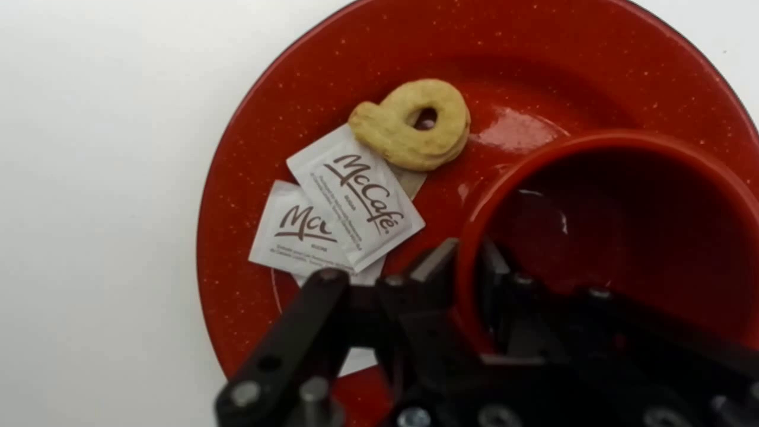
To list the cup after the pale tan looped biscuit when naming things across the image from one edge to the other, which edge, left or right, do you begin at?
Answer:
left
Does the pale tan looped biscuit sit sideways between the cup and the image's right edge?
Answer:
no
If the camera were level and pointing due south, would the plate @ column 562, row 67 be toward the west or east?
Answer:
west
